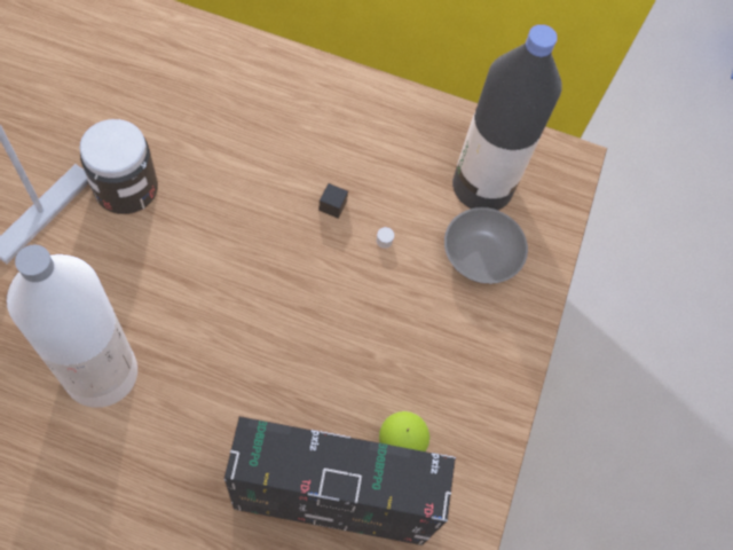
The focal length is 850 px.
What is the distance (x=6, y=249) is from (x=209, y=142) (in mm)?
302

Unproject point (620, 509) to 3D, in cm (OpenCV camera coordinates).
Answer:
(58.2, 53.7, 195.8)

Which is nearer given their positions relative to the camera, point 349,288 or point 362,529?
point 362,529

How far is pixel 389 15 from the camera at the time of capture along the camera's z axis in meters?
1.593

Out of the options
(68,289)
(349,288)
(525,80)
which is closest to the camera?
(68,289)

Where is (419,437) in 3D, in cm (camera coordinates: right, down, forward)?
(6.2, 18.7, 98.7)

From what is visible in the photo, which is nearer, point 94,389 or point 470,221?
point 94,389

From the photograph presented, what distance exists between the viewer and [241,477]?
2.726ft

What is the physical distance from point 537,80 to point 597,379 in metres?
1.286

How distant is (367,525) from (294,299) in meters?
0.312

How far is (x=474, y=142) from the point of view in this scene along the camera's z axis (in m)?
1.073

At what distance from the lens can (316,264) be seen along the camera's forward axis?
1.128 metres

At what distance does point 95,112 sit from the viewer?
1.199m

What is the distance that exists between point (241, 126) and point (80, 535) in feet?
1.903

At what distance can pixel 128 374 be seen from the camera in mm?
1003

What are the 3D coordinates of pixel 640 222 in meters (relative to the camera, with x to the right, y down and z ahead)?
(0.736, -0.140, 2.292)

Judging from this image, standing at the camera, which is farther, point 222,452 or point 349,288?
point 349,288

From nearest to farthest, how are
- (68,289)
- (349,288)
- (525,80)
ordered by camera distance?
(68,289)
(525,80)
(349,288)

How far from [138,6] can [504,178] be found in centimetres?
62.0

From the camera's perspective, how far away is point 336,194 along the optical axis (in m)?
1.142

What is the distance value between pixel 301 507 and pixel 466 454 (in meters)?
0.237

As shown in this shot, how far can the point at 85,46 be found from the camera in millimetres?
1247

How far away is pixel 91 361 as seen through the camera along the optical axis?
0.893 m
